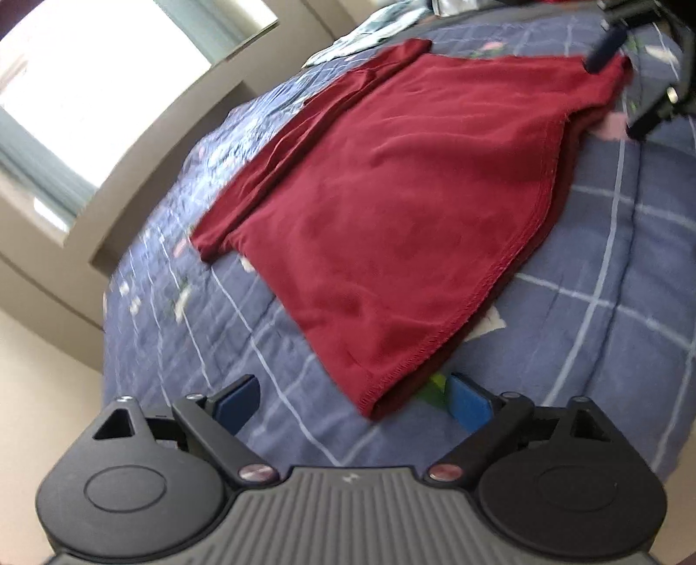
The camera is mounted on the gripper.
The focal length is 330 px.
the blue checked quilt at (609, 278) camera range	12.4 cm
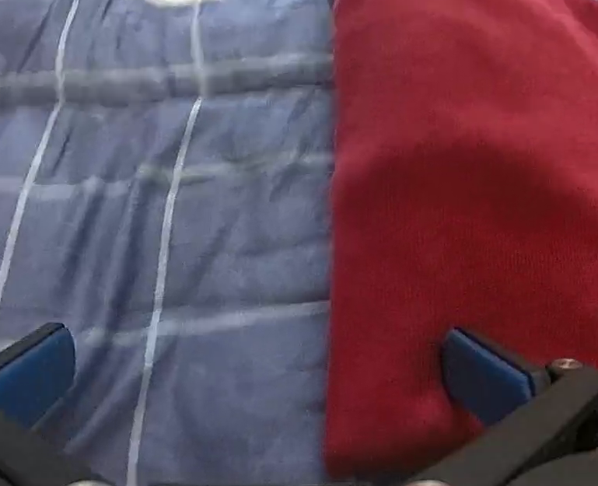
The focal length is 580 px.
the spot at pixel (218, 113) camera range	25.1 cm
